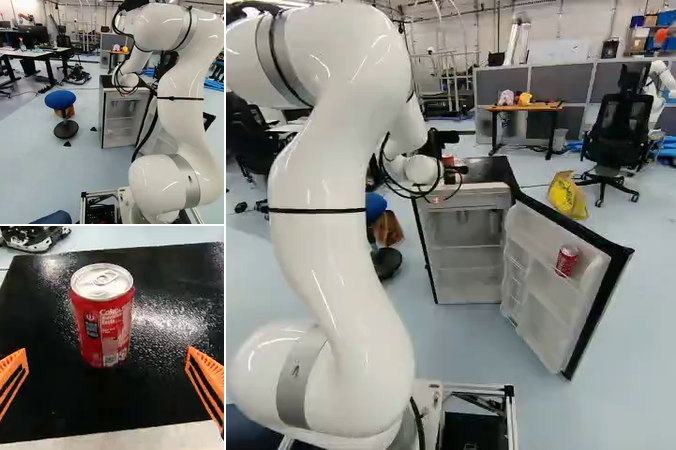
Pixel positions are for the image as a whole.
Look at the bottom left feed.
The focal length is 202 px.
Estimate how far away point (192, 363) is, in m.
0.17
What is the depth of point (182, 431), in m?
0.18
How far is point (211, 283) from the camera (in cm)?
33.5
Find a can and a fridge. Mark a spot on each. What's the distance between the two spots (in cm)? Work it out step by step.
Can: pixel (103, 318), depth ≈ 17.4 cm
Fridge: pixel (169, 288), depth ≈ 32.7 cm
Gap in the image plane ≈ 11.5 cm
Depth gap = 32.7 - 17.4 = 15.3 cm
Total distance = √(gap in the image plane² + depth gap²) = √(11.5² + 15.3²) = 19.1 cm
